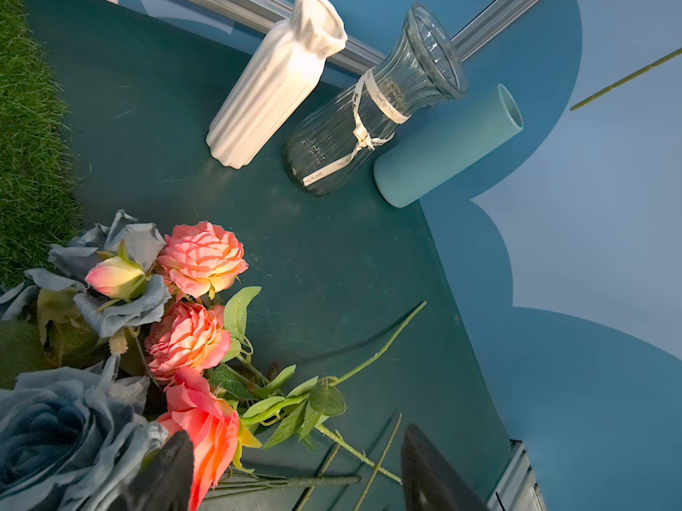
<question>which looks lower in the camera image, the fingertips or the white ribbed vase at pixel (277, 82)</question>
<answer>the fingertips</answer>
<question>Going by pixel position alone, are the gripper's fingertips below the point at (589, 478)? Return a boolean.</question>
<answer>false</answer>
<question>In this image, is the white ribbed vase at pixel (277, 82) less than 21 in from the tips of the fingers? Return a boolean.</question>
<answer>true</answer>
